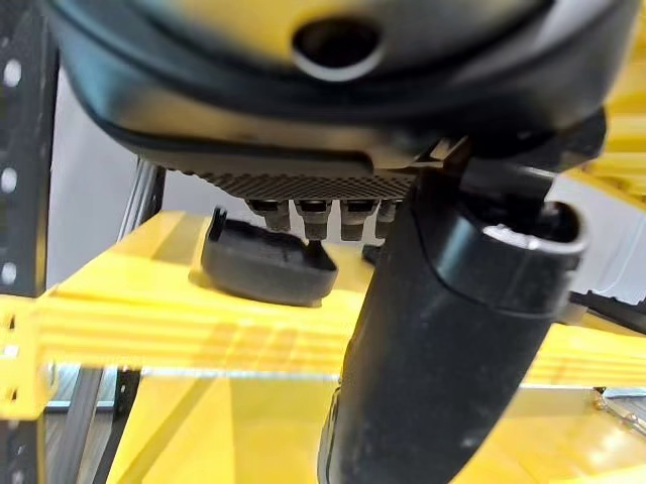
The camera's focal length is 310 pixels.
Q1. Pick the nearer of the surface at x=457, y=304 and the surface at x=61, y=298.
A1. surface at x=457, y=304

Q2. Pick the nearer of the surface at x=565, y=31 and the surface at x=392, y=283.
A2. surface at x=565, y=31

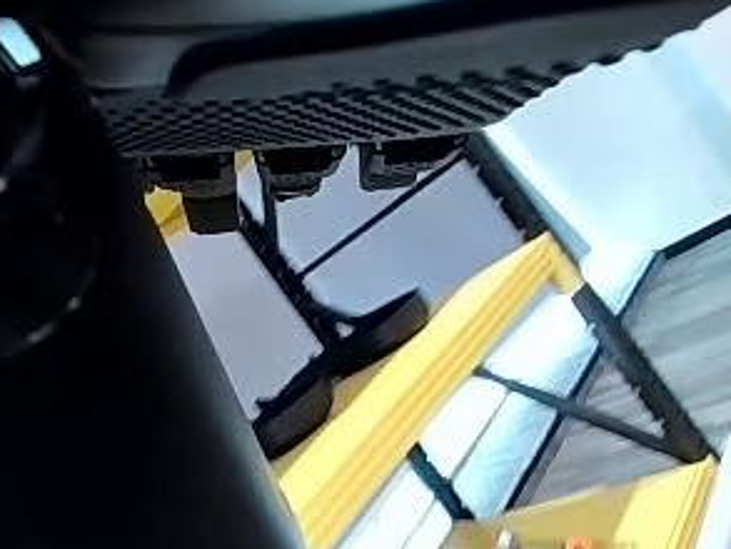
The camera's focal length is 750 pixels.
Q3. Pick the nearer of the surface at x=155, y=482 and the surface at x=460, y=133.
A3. surface at x=155, y=482

